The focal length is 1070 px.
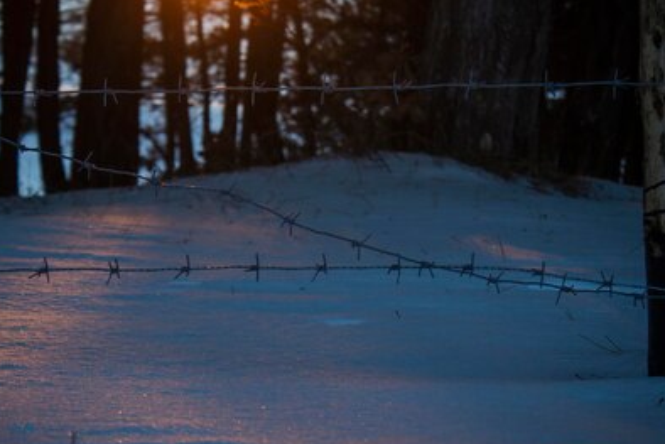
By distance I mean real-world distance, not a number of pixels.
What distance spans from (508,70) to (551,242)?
14.0 ft

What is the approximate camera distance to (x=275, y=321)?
451 centimetres

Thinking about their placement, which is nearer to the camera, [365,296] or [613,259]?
[365,296]

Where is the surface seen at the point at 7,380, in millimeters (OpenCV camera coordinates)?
(-1065, 520, 3473)

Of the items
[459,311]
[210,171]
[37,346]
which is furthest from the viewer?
[210,171]

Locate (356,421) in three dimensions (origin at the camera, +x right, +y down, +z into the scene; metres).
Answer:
(0.07, 0.58, 3.12)

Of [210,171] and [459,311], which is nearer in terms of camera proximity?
[459,311]

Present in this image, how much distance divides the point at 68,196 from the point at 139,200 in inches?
40.4

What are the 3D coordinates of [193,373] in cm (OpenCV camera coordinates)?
(-48, 52, 365)

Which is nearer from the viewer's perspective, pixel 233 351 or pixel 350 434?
pixel 350 434

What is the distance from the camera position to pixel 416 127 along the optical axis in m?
10.9

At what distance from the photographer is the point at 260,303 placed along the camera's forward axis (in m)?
4.87

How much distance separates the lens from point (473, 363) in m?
3.96

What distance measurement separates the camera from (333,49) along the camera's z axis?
2208 cm

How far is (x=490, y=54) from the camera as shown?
1072 cm

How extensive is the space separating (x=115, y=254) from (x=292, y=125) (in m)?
7.43

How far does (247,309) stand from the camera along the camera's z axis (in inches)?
186

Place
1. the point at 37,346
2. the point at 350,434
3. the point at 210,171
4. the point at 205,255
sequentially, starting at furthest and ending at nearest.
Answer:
the point at 210,171, the point at 205,255, the point at 37,346, the point at 350,434

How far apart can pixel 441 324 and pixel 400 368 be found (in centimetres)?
74

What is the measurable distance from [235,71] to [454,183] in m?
15.2

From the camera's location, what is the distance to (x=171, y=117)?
27338 millimetres

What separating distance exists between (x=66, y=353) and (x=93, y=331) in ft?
1.21

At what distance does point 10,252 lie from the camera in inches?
231
